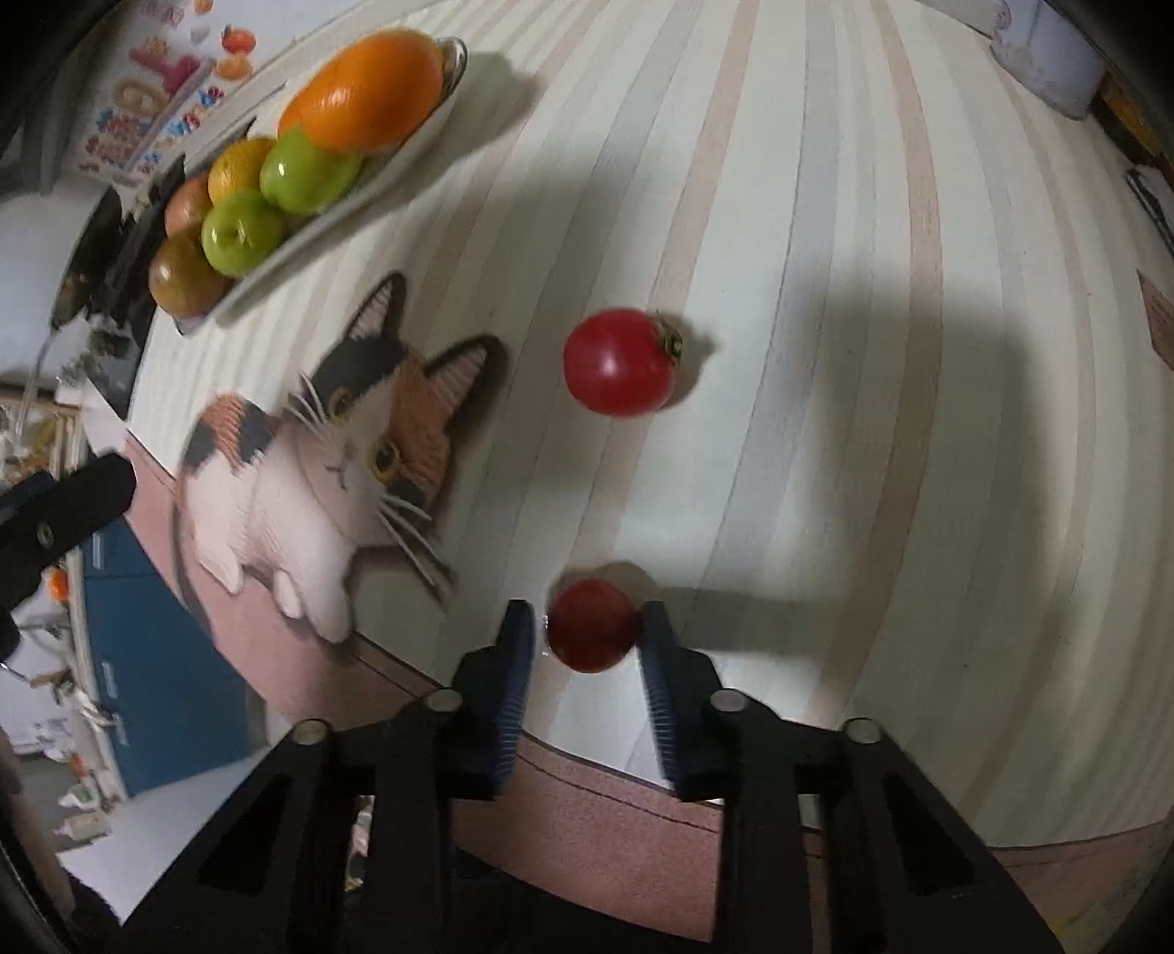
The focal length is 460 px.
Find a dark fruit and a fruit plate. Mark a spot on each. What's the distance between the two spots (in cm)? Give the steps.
Dark fruit: pixel (593, 624), depth ≈ 11.4 cm
Fruit plate: pixel (381, 173), depth ≈ 14.7 cm
Difference across the image ≈ 19.8 cm
Depth difference = 14.7 - 11.4 = 3.3 cm
Distance = sqrt(difference across the image^2 + depth difference^2) = sqrt(19.8^2 + 3.3^2) = 20.1 cm
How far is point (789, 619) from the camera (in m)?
0.116
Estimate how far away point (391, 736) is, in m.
0.067
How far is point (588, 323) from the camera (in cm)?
11.6
